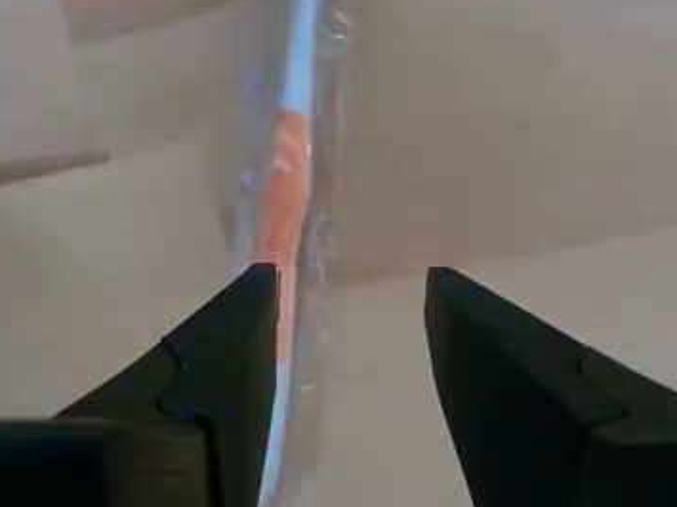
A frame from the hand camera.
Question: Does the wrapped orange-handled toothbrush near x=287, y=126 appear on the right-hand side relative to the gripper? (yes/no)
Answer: No

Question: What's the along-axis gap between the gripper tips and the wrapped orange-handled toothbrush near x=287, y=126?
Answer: 47mm

